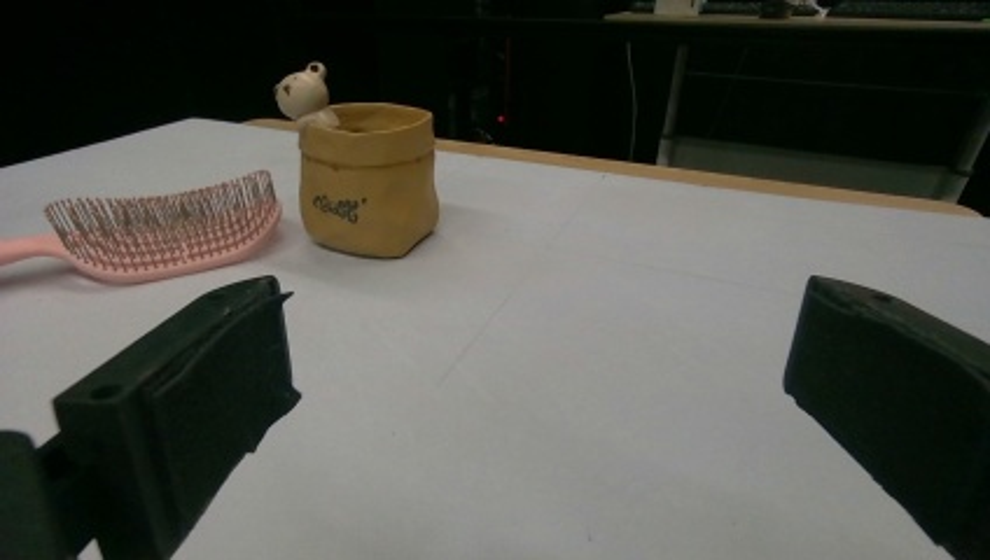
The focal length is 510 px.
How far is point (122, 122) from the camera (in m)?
1.197
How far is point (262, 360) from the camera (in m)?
0.080
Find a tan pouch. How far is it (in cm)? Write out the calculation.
Location: (367, 180)
Opposite edges: (300, 180), (433, 180)
Apparent size = 433 - 300 = 133 px
Actual size ≈ 7.8 cm
Distance = focal length * actual size / apparent size = 510 * 7.8 / 133 = 29.9 cm
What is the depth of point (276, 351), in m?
0.084
